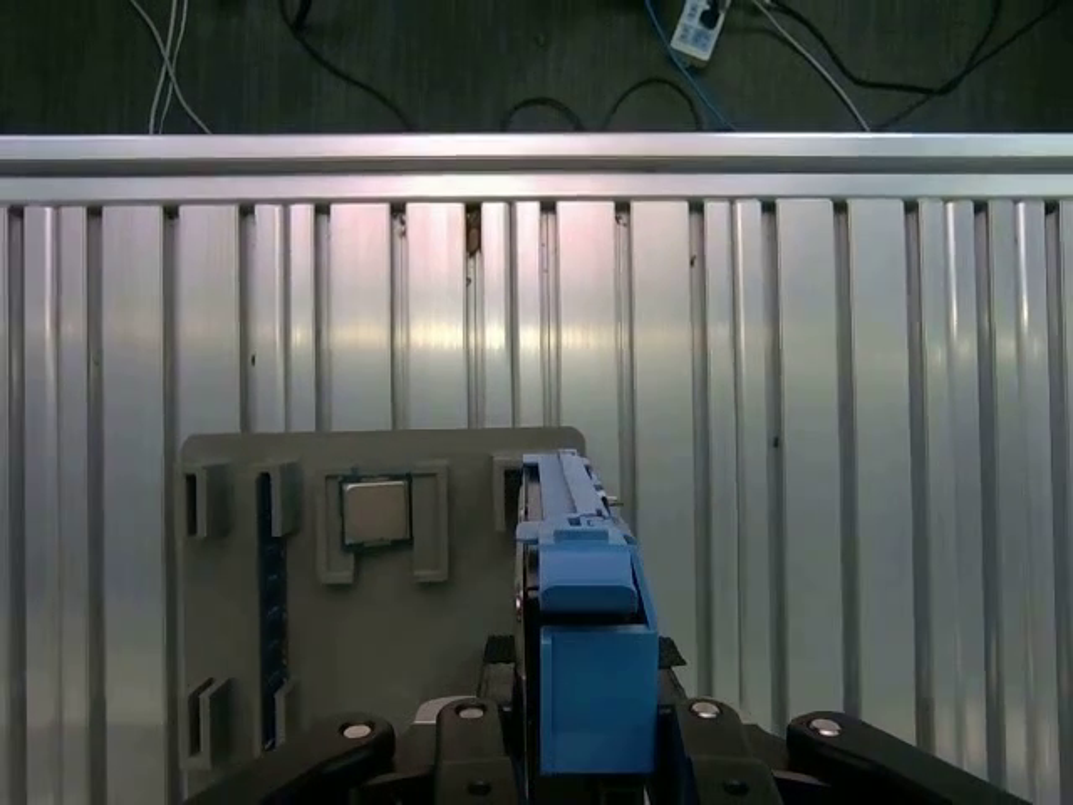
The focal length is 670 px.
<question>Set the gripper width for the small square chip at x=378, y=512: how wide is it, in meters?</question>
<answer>roughly 0.033 m</answer>
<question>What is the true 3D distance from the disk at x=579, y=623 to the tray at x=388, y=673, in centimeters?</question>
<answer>roughly 25.7 cm</answer>
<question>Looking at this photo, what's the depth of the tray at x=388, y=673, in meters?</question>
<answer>roughly 0.340 m</answer>
